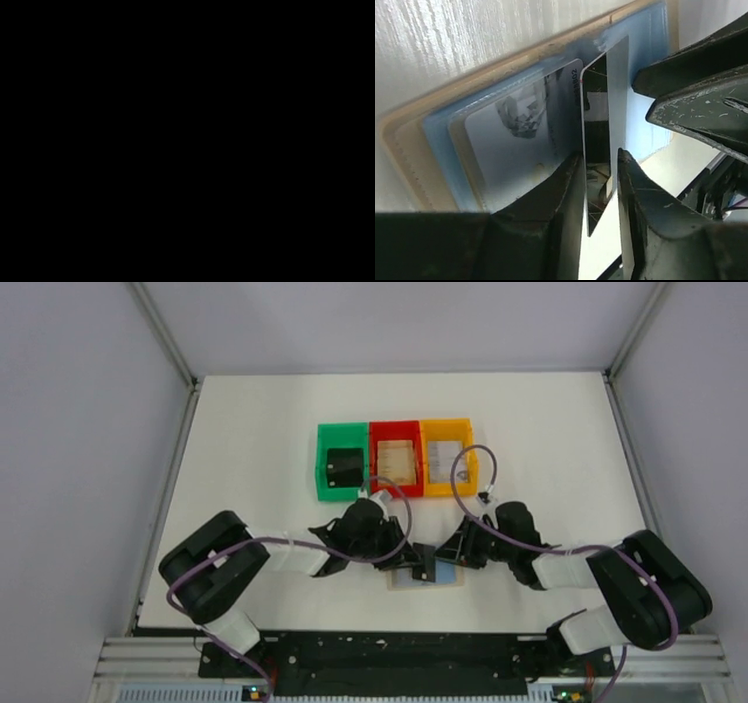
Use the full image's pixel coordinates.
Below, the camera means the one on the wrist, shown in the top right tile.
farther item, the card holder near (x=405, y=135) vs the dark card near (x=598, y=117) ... The dark card.
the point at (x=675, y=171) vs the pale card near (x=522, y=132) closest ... The pale card near (x=522, y=132).
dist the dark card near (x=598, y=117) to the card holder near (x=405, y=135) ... 78 millimeters.
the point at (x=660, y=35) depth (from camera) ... 176 millimeters.
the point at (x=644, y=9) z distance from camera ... 159 millimeters.
